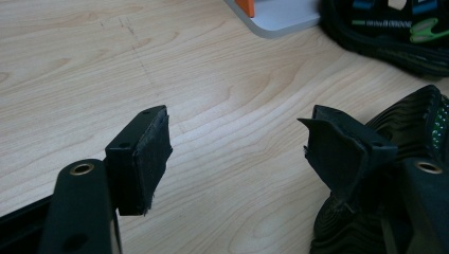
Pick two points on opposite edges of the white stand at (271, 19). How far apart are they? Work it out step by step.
True span ~ 10.6 cm
Endpoints: (240, 19), (318, 19)
Span in pixels = 318 - 240 = 78 px
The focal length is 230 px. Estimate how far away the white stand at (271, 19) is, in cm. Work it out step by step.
Depth = focal length * true span / span in pixels = 230 * 10.6 / 78 = 31.3 cm
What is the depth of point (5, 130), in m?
0.183
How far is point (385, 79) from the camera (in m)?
0.280
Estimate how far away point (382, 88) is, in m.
0.271
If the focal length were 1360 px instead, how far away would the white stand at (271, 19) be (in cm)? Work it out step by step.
Depth = focal length * true span / span in pixels = 1360 * 10.6 / 78 = 184.8 cm
